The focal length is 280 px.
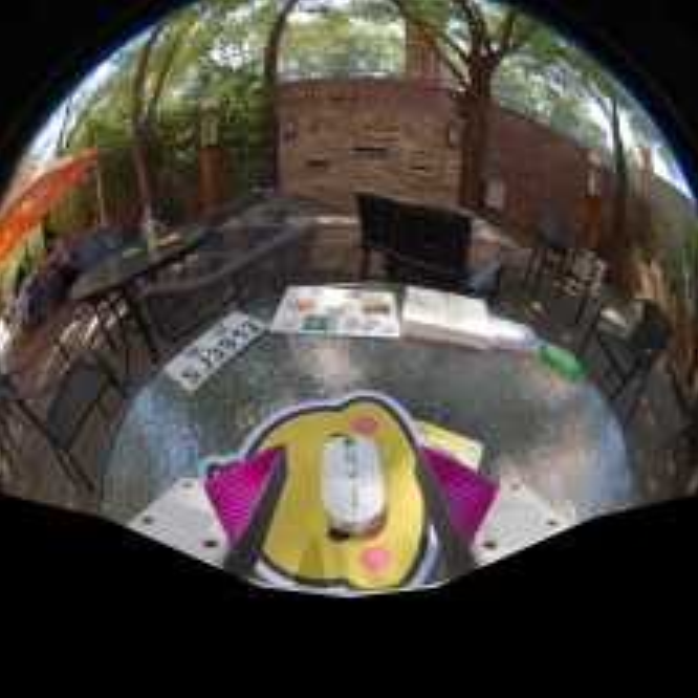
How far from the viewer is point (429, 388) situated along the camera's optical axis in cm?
35.1

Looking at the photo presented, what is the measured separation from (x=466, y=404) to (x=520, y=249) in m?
3.645

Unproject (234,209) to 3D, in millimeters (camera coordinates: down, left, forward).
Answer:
(-1091, 896, 1811)

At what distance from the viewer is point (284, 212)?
1587 mm

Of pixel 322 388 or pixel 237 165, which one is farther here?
pixel 237 165

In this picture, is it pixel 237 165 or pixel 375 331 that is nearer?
pixel 375 331

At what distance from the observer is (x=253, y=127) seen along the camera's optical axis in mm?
2416

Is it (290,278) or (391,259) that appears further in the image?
(391,259)

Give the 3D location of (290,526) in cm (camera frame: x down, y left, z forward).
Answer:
(16.2, 5.3, 20.9)

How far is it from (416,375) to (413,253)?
72.0cm

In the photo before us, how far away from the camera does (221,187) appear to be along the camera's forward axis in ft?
9.142

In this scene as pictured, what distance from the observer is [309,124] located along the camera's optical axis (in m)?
2.829

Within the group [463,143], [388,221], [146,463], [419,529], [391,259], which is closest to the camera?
[419,529]

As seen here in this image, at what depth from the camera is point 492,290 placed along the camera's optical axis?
49.22 inches

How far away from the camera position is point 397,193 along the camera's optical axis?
3471mm

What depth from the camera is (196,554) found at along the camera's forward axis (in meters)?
0.053

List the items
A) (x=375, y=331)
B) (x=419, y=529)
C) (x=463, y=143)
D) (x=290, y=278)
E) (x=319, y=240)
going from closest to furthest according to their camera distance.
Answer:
(x=419, y=529) < (x=375, y=331) < (x=290, y=278) < (x=319, y=240) < (x=463, y=143)

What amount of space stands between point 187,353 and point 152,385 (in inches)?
3.12

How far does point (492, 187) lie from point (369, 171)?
6.351 ft

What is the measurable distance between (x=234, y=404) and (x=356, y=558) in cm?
23.0

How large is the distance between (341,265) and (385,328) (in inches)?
78.45

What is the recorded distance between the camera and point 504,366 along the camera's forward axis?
0.387 meters

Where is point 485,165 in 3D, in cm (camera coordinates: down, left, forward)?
(-287.3, -213.7, 315.5)
